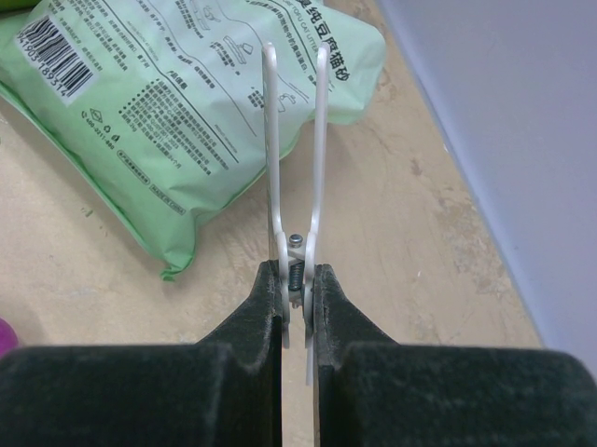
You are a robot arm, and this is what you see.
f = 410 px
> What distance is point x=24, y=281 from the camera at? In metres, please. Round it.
0.31m
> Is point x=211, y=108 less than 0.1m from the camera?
No
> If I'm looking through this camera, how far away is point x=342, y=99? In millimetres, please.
350mm
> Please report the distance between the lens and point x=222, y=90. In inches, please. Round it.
11in
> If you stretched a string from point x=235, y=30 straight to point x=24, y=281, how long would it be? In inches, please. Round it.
10in
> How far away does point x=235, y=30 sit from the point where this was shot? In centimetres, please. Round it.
30cm
